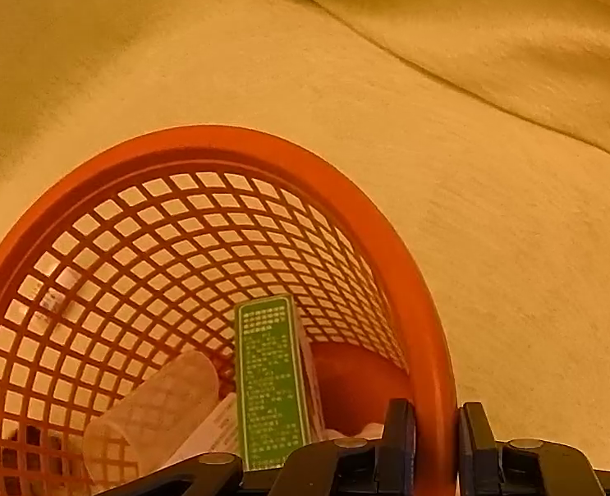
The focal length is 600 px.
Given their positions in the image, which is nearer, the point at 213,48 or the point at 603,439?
the point at 603,439

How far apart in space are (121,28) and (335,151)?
0.775 feet

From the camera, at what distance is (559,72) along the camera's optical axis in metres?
0.34

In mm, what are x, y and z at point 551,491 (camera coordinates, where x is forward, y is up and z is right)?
(73, -33, 32)

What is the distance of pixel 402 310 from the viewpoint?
0.13 metres

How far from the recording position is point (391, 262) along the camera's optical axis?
13.3 cm

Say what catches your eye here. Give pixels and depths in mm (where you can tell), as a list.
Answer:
- basket (435, 358): 121 mm
- green box (268, 378)

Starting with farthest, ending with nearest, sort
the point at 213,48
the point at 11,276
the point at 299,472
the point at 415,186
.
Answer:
the point at 213,48
the point at 415,186
the point at 11,276
the point at 299,472

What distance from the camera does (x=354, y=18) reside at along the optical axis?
0.46 metres

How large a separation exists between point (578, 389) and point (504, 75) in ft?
0.68

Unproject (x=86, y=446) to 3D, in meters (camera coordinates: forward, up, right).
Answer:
(0.210, -0.072, -0.085)

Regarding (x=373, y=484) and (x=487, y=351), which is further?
(x=487, y=351)

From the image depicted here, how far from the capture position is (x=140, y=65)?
1.639ft

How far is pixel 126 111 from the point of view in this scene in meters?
0.47

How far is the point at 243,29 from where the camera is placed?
49.4 centimetres

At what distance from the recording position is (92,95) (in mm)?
493

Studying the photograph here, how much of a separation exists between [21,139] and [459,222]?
1.195 feet

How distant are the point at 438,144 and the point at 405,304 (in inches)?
11.04
